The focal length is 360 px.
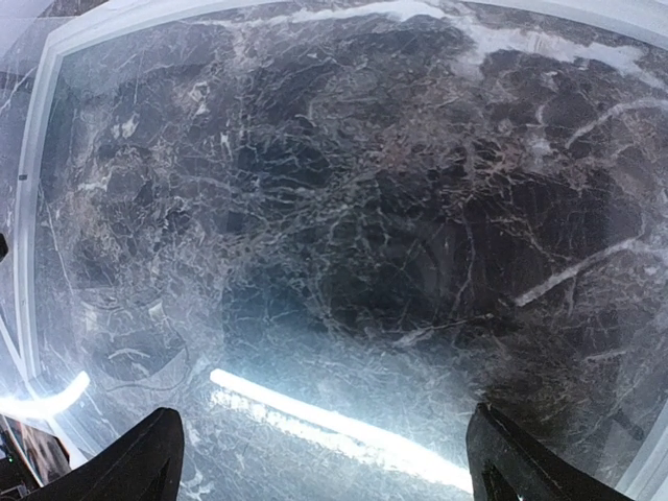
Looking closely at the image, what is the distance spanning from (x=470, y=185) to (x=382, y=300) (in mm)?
44

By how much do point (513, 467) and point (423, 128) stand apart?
97mm

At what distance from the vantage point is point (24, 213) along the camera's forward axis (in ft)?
0.75

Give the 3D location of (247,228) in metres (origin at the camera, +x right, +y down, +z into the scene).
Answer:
(-0.029, -0.009, 0.132)

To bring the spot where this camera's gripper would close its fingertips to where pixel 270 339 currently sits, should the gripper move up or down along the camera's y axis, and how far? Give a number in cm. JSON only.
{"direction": "up", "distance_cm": 1.9}

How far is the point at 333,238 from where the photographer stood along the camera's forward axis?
0.12m

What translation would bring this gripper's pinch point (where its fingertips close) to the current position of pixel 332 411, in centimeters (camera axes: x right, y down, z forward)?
(0.2, 0.6, 2.8)

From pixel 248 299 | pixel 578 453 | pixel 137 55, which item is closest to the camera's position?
pixel 578 453

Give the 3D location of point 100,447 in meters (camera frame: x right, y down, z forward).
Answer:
(-0.175, 0.153, 0.213)

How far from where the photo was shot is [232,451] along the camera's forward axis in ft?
0.48

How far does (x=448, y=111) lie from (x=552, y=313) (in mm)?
67

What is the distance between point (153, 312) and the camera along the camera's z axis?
16.1 cm

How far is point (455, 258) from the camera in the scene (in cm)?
10.0

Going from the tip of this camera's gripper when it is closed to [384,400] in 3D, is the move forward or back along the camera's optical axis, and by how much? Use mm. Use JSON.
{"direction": "forward", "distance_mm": 19}

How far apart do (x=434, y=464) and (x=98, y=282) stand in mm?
200

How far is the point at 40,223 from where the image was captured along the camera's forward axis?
230 millimetres

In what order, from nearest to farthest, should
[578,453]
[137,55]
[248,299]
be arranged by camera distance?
[578,453]
[248,299]
[137,55]

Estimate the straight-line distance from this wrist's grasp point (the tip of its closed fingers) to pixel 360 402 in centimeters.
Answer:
2.5

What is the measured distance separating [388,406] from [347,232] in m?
0.06

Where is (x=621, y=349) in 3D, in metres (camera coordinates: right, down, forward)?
(0.088, 0.029, 0.078)

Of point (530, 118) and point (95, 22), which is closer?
point (530, 118)

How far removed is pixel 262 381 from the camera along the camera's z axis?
134mm

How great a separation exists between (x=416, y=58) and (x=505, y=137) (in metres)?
0.04

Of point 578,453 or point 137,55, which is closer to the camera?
point 578,453

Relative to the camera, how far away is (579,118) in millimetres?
80

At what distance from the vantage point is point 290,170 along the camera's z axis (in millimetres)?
122
